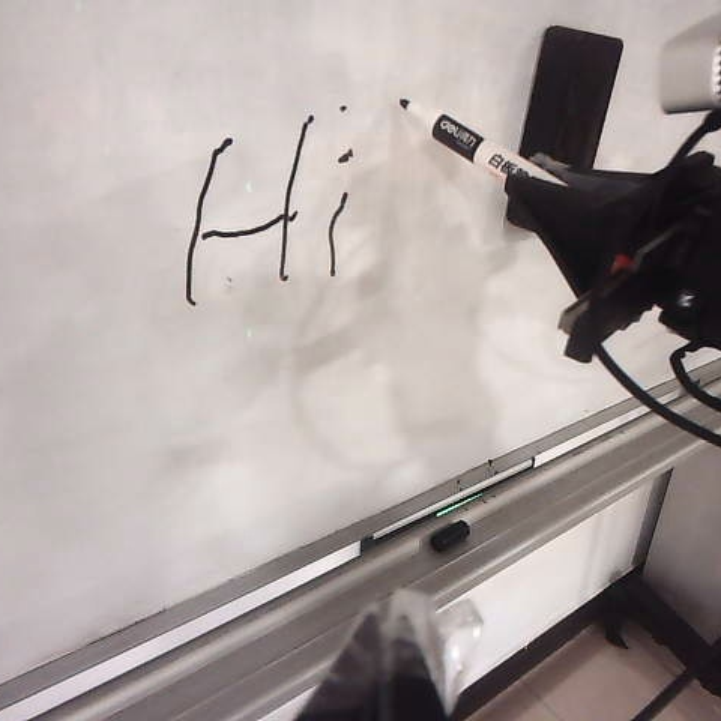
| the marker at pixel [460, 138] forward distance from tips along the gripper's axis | 291 millimeters. |
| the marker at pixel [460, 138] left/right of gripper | Right. |
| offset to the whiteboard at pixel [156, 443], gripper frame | Left 147 millimeters / down 134 millimeters / forward 229 millimeters. |
